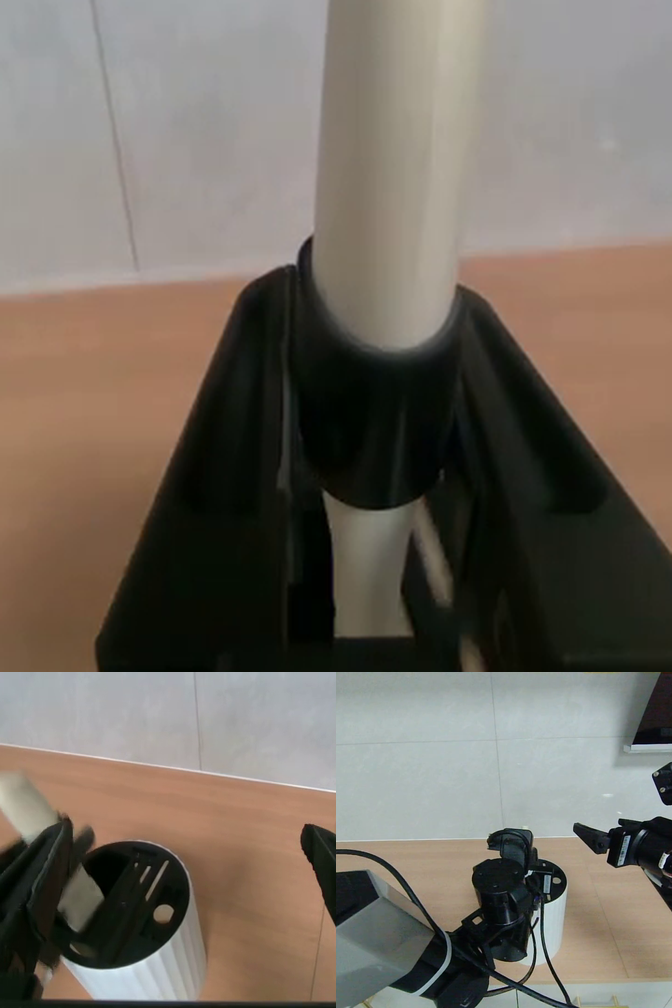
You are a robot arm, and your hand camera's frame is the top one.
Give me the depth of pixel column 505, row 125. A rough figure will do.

66 cm

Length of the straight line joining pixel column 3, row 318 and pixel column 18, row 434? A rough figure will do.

14 cm

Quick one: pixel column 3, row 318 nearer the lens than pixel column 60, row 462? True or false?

False

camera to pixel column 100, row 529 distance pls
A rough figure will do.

41 cm

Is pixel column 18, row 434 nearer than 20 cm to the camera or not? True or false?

False

